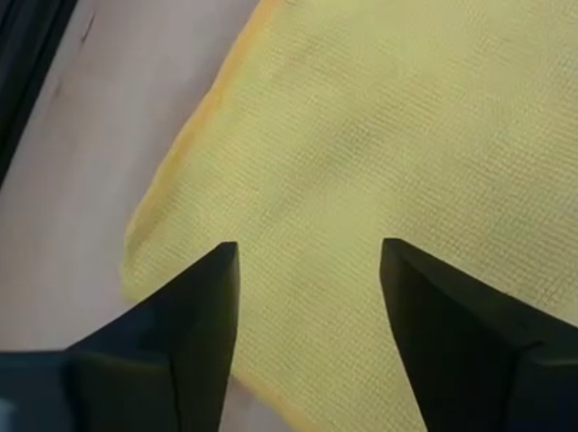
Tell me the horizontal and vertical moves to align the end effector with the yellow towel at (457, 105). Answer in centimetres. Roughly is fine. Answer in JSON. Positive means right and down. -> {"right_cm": 6, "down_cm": -3}
